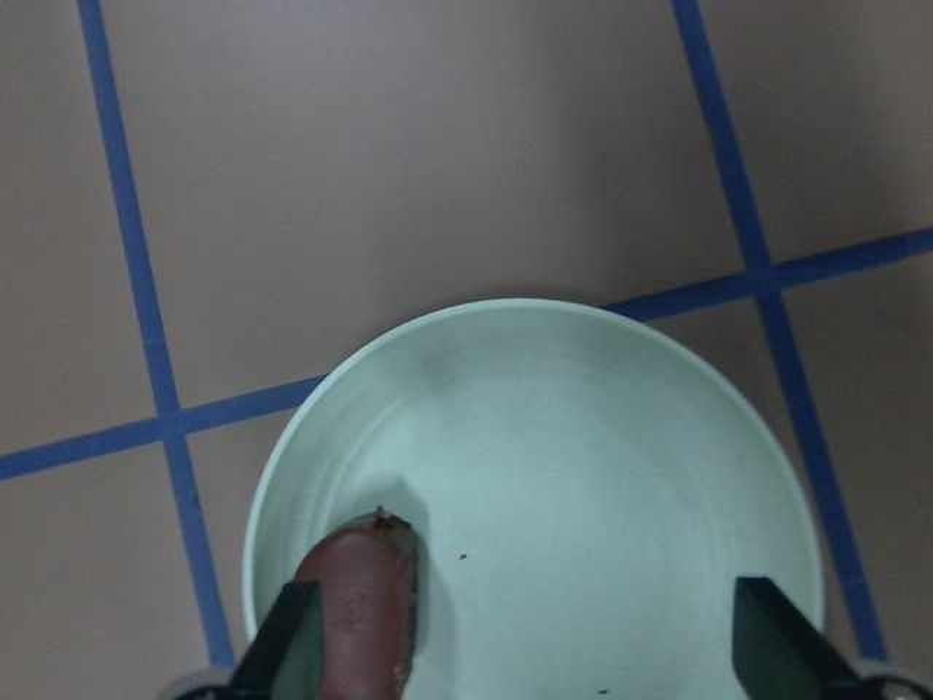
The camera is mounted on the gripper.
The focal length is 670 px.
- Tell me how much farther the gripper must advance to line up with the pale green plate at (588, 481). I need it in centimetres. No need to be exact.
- ~9 cm
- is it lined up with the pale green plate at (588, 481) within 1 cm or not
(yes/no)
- No
